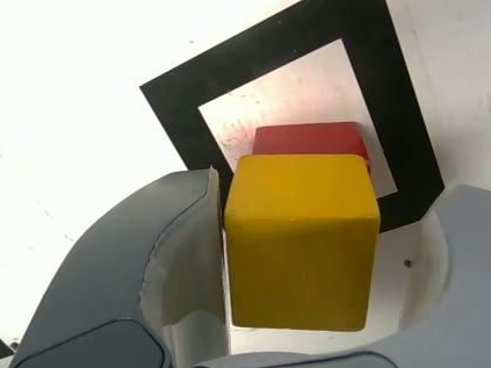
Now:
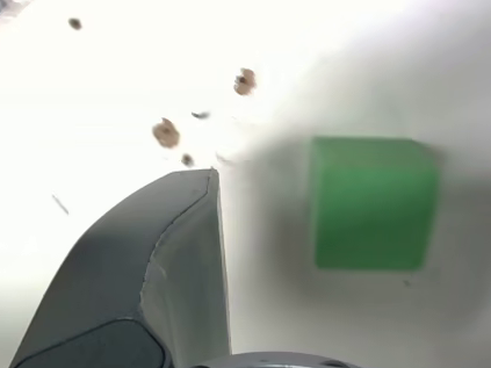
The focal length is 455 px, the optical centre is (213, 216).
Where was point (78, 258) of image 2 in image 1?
on the gripper
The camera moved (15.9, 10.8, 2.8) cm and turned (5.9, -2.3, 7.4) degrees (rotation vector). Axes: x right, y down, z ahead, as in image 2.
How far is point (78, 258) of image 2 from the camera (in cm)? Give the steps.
In image 1: it moves with the camera, so can't triangulate
Depth by eye ≈ 9.0 cm
